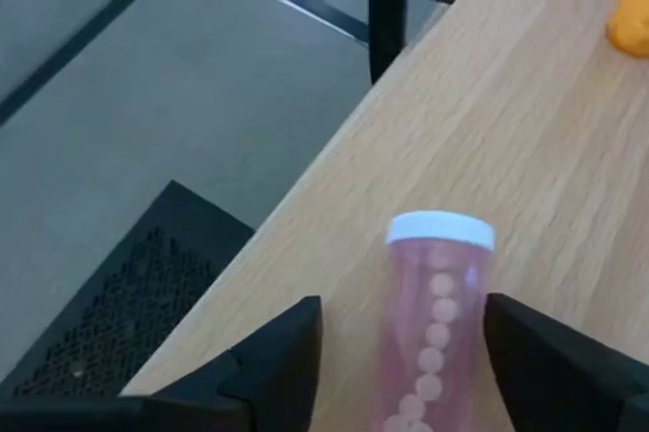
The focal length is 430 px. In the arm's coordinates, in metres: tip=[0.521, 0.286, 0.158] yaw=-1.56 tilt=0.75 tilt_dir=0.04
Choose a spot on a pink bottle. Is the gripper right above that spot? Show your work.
Pink bottle: pixel (434, 334)
Going straight down, the gripper lands at: (403, 314)
Error right in the picture ≈ 0.006 m
Error up in the picture ≈ -0.006 m
Picture right, in the arm's axes = (cos(yaw), sin(yaw)) = (cos(-1.56), sin(-1.56)) = (0.011, -1.000)
Picture up, in the arm's axes = (-sin(yaw), cos(yaw)) = (1.000, 0.011)
Move = error right · picture right + error up · picture up = 0.006 · (0.011, -1.000) + (-0.006) · (1.000, 0.011) = (-0.006, -0.006) m
New position = tip + move = (0.521, 0.286) + (-0.006, -0.006) = (0.515, 0.280) m
Distance to move = √((-0.006)² + (-0.006)²) = 0.008 m
Lined up (within 0.02 m)? 0.008 < 0.02, so yes
